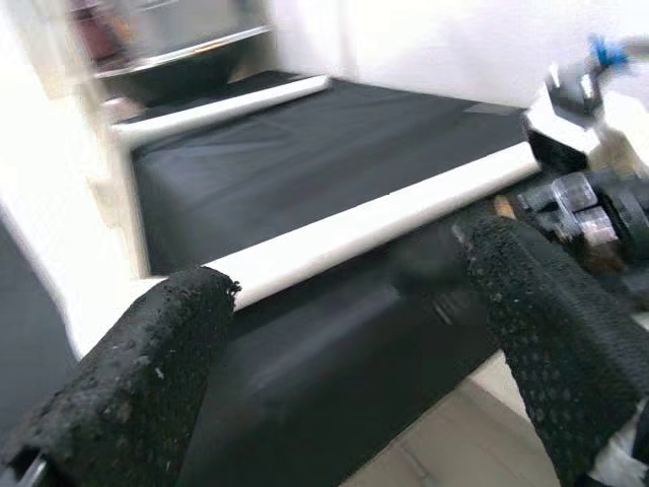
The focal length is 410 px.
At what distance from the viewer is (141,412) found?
0.204ft

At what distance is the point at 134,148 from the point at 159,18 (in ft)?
1.157

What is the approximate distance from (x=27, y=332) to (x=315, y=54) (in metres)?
0.751

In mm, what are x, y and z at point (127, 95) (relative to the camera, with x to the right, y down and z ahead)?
(-458, -341, 963)

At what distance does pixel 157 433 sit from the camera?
66mm

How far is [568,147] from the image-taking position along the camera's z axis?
206 millimetres

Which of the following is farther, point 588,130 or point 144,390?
point 588,130

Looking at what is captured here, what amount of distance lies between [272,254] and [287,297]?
3.3 cm

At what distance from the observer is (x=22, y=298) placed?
36.2cm

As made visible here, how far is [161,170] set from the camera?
0.585m

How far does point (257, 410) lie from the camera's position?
246 millimetres

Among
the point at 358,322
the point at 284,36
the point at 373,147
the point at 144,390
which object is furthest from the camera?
the point at 284,36

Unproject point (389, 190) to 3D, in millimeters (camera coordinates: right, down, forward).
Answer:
(68, -52, 421)

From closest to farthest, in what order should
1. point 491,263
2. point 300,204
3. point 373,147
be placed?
point 491,263
point 300,204
point 373,147

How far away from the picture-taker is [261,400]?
24.7cm

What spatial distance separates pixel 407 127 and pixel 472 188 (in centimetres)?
25.3

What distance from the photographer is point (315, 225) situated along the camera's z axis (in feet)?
1.038

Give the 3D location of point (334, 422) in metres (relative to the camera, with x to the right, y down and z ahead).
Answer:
(0.007, 0.122, 0.275)

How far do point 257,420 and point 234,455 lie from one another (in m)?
0.023

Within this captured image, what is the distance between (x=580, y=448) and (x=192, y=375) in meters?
0.067

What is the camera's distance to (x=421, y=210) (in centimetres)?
32.2

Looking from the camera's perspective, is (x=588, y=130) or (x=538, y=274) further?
(x=588, y=130)

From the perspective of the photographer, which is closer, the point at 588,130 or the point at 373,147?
the point at 588,130
